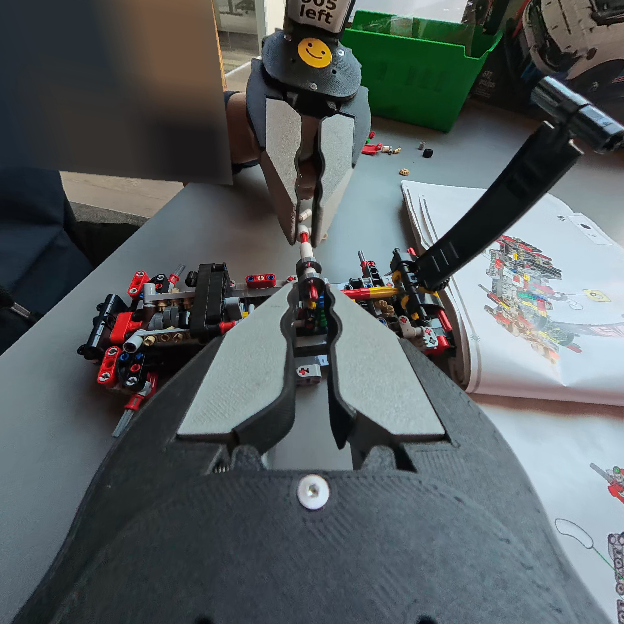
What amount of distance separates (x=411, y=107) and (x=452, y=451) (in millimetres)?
546

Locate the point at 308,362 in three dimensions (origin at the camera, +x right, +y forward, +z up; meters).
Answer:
(-0.002, 0.177, -0.034)

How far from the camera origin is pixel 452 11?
0.531 metres

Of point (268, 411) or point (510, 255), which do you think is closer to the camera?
point (268, 411)

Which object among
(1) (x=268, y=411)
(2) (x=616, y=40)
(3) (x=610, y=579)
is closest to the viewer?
(1) (x=268, y=411)

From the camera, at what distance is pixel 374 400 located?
72 millimetres

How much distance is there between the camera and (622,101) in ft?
1.353

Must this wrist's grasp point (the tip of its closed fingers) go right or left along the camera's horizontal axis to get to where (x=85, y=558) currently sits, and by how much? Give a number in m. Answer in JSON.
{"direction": "left", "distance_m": 0.038}

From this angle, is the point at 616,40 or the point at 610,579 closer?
the point at 610,579

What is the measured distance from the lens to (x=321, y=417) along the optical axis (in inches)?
6.55

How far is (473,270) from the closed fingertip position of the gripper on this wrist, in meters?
0.155

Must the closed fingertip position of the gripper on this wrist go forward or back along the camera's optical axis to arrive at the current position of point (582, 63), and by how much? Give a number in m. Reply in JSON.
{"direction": "forward", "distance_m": 0.270}

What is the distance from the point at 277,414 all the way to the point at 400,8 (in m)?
1.252

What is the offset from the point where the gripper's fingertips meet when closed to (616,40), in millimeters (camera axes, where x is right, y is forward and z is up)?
(453, 237, 390)

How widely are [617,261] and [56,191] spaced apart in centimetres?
54.1

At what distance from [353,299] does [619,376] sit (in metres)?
0.169

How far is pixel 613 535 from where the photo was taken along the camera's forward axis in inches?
5.24

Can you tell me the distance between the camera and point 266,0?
3.306 m

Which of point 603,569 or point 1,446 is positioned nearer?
point 603,569

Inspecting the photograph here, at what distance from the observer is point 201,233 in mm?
266

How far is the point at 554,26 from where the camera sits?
42.4cm

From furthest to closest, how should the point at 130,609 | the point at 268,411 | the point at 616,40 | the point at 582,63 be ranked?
the point at 582,63 → the point at 616,40 → the point at 268,411 → the point at 130,609

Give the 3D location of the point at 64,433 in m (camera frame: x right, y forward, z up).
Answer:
(-0.146, 0.154, -0.072)

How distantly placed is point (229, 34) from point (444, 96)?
507.7cm

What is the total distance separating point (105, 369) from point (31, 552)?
8.6 centimetres

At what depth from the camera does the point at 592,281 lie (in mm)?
218

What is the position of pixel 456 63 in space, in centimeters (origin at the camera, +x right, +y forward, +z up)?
(20.5, 37.1, 35.3)
